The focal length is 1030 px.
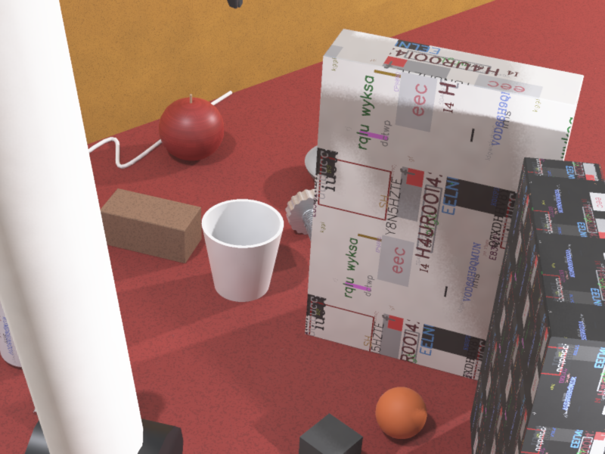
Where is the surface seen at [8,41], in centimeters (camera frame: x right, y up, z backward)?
(-10.7, 6.8, -37.5)

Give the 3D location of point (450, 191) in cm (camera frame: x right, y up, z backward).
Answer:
(11.8, 2.9, -82.1)

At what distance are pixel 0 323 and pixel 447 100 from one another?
1.384 ft

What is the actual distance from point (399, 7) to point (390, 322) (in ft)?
3.047

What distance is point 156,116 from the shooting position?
1490 mm

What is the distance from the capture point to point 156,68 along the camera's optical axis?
4.745 feet

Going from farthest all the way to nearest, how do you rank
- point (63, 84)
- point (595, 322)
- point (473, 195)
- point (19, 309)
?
1. point (473, 195)
2. point (595, 322)
3. point (19, 309)
4. point (63, 84)

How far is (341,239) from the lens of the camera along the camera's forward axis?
885mm

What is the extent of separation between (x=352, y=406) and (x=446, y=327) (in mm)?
107

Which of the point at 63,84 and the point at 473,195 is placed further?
the point at 473,195

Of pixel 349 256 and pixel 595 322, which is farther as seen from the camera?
pixel 349 256

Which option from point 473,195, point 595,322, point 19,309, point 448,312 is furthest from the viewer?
point 448,312

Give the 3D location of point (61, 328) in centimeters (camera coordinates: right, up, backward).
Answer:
(-11.5, -4.9, -49.3)

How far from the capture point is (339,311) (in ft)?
3.057

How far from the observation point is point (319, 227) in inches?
34.87

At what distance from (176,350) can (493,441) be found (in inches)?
12.63

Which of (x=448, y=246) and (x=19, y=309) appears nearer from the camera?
(x=19, y=309)

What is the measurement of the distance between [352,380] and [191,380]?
143 millimetres

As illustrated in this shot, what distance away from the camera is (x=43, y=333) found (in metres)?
0.495

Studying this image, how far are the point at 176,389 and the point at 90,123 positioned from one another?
62.0 cm

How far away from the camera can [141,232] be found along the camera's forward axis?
1032mm

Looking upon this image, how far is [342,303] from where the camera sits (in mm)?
926

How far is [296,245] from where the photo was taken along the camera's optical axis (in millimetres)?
1072
